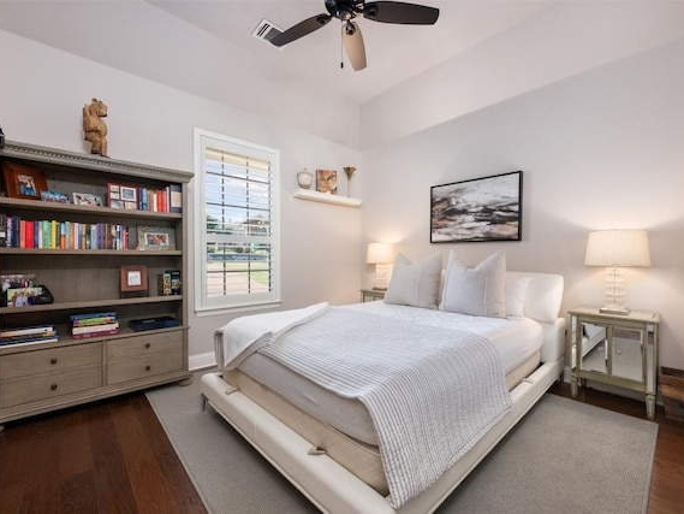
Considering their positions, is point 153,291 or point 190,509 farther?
point 153,291

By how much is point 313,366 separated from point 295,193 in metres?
2.77

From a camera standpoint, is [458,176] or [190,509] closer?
[190,509]

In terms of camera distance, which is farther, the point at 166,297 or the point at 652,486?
the point at 166,297

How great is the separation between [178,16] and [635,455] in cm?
472

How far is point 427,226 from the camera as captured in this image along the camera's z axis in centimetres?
383

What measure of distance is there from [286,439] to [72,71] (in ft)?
10.5

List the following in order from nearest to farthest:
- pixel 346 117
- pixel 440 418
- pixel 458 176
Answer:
pixel 440 418 → pixel 458 176 → pixel 346 117

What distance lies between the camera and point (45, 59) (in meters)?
2.51

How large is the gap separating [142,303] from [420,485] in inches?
108

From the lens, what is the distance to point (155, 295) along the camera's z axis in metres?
2.94

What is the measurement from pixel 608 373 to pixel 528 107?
239cm

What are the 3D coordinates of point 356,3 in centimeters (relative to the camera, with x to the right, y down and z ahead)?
(10, -167, 208)

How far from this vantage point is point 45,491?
1555 millimetres

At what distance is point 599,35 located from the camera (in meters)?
2.55

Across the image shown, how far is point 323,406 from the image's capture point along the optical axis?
133cm

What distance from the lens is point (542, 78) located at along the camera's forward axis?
2888 millimetres

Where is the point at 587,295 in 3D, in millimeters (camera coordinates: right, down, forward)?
(2081, 327, 2623)

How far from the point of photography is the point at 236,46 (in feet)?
10.9

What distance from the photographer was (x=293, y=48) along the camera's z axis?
335 centimetres

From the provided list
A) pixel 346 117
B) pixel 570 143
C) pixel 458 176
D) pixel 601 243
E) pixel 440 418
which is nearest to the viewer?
pixel 440 418

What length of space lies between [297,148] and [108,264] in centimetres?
234

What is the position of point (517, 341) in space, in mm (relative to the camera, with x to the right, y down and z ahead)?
(1176, 563, 2084)
